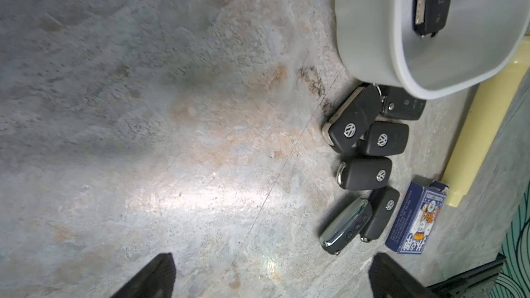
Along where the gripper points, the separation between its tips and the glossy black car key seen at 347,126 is 10.9cm.
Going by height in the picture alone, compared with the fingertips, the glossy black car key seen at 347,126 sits higher.
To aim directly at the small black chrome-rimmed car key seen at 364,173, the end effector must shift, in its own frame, down.
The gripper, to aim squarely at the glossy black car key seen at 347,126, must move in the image up.
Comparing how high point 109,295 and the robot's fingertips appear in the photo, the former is lower.
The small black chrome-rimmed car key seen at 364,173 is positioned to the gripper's right.
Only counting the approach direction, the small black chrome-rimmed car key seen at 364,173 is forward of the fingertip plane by 11.4cm.
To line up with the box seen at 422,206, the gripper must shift right.
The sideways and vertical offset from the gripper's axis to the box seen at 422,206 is 19.5cm to the right and 10.0cm down.
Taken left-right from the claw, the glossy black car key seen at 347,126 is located 6.8cm to the right.
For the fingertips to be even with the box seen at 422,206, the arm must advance 14.3cm.
